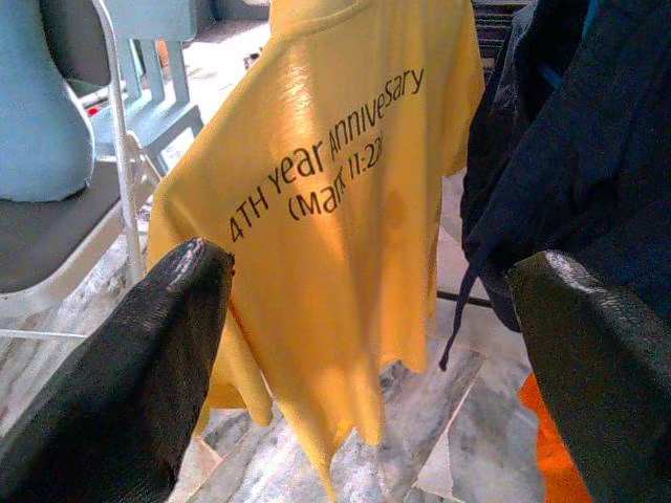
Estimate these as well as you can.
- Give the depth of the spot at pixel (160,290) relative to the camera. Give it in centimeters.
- 7 centimeters
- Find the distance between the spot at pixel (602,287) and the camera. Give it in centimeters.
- 8 centimeters
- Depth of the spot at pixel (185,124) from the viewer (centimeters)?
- 121 centimeters
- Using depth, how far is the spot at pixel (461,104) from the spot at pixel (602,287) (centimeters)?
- 45 centimeters
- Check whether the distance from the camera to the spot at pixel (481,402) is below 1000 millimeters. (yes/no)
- Yes
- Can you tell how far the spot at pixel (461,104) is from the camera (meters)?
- 0.48 meters
